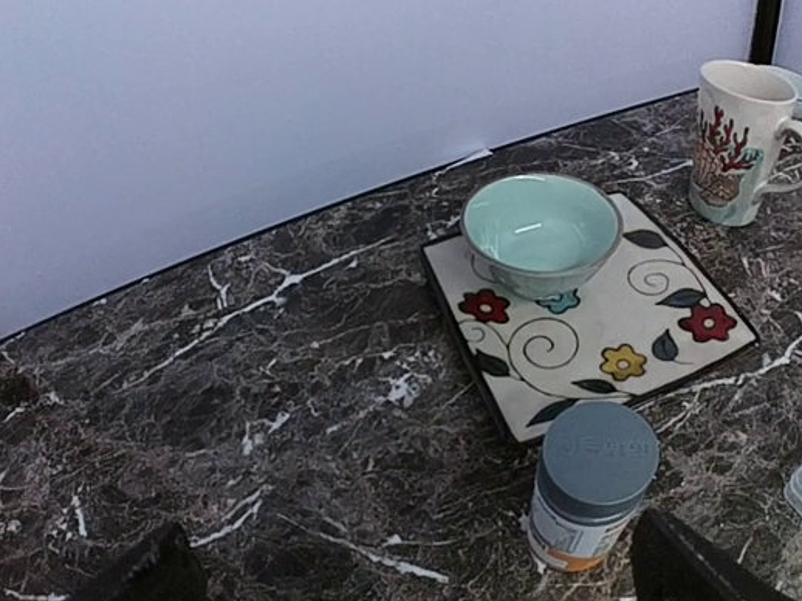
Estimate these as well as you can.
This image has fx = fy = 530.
If the gripper needs to retreat from the bottle at (599, 453), does it go left or right from the camera's viewpoint?
(1) left
(2) right
(1) left

Suppose a grasp at the current spot misses the bottle at (599, 453). Seen from the camera, which side of the empty grasp is the bottle at (599, 453) on, right or left?
(1) right
(2) left
(1) right

To focus on the bottle at (599, 453) instead of the white mug, should a photographer set the lens farther or nearer?
(1) farther
(2) nearer
(2) nearer

From the camera's perspective, if the gripper moves sideways to knock the white mug aside, is the gripper side farthest from the white mug its left or right?
(1) left
(2) right
(1) left

Suppose a person claims the white mug is closer to the lens than the bottle at (599, 453). Is that person right or wrong?
(1) wrong
(2) right
(1) wrong

